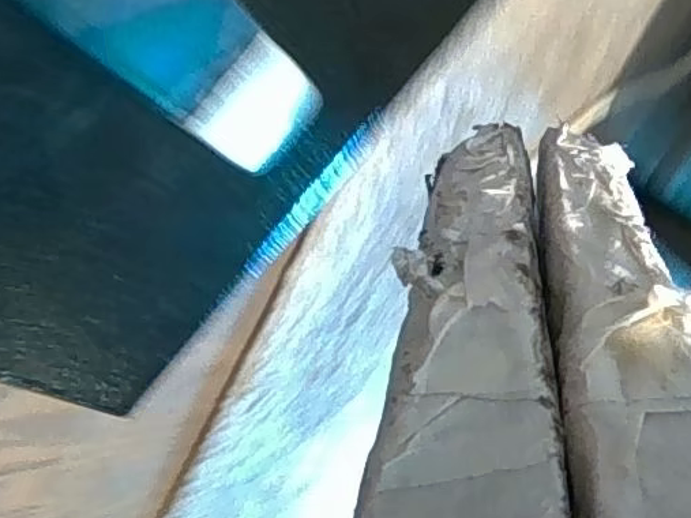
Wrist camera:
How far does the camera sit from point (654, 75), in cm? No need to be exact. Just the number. 63
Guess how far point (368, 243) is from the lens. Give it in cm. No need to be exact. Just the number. 53
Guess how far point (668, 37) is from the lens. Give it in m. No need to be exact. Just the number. 0.61
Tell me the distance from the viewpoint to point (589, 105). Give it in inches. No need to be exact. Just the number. 24
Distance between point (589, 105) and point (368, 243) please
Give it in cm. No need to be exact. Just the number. 20
